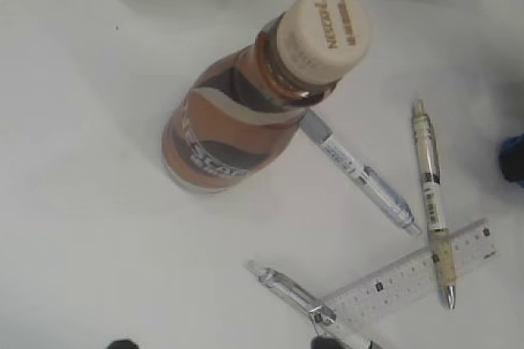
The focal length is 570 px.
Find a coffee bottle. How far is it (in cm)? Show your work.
Pixel: (236, 120)
Endpoints: (230, 55), (298, 123)
Span in the image = sqrt((298 - 230)^2 + (123 - 55)^2) = 96 px
Actual span ≈ 4.3 cm
Depth = focal length * actual span / span in the image = 570 * 4.3 / 96 = 25.5 cm
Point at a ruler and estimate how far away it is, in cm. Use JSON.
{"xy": [405, 281], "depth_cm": 38.1}
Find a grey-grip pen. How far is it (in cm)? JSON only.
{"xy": [367, 180], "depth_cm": 38.7}
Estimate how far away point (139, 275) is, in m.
0.335
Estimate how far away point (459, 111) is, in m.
0.432
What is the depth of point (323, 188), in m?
0.384
